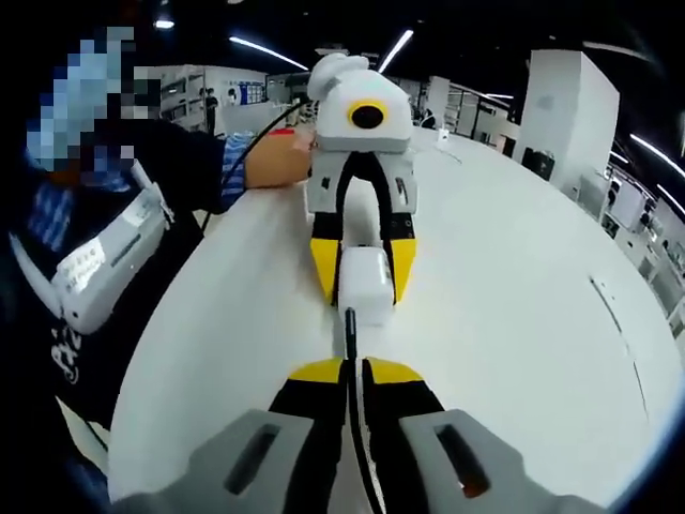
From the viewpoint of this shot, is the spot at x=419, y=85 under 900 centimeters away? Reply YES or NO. YES
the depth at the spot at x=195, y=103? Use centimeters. 234.0 centimeters
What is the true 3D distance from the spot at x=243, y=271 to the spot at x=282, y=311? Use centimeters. 6.3 centimeters
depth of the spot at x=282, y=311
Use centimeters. 16.5 centimeters
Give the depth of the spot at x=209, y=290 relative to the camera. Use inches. 6.7 inches
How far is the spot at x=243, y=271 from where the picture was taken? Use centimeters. 19.3 centimeters
